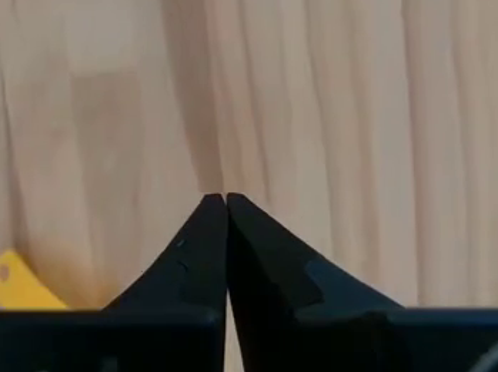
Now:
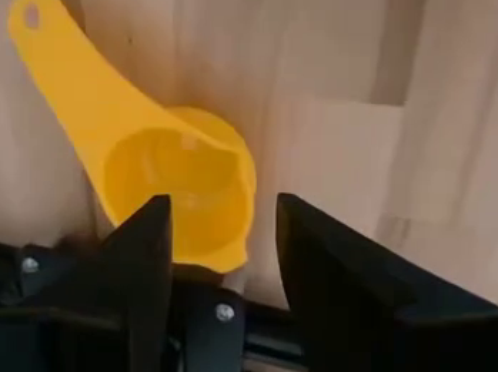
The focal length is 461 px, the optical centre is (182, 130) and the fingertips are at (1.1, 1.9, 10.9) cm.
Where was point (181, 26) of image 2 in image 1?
[98, 263]
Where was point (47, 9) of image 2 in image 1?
[14, 266]
